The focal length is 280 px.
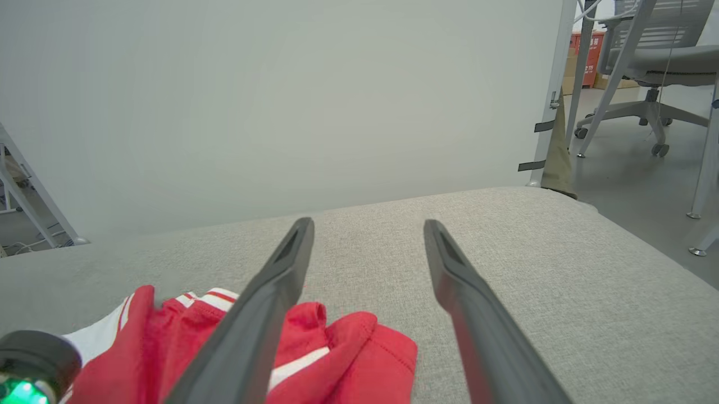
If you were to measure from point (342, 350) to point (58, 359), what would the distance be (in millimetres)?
166

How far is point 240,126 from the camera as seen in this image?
1.904ft

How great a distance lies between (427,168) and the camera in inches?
25.68

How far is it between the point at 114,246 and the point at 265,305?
0.479m

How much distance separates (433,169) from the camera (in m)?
0.656

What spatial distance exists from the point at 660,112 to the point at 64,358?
220.5cm

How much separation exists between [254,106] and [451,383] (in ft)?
1.865

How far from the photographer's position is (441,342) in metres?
0.210

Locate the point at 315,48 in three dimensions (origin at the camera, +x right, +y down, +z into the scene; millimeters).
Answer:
(-81, -290, 518)

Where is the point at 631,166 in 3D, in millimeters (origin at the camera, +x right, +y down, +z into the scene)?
(1345, -169, 1308)

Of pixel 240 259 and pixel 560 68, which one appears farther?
pixel 560 68

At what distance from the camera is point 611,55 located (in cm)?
138.8

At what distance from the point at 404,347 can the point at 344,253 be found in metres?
0.136

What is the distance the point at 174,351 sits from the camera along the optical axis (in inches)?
7.73

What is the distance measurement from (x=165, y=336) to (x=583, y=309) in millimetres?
342

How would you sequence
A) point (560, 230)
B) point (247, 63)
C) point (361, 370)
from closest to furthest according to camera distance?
point (361, 370), point (560, 230), point (247, 63)

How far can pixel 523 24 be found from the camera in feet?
1.685

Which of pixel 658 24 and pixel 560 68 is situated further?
pixel 658 24

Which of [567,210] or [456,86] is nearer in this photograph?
[567,210]

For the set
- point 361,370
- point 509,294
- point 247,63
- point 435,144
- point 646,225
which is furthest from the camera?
point 646,225

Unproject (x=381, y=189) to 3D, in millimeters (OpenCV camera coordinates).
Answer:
(55, -28, 673)

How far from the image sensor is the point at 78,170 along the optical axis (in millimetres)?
608

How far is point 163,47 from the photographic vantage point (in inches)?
19.72
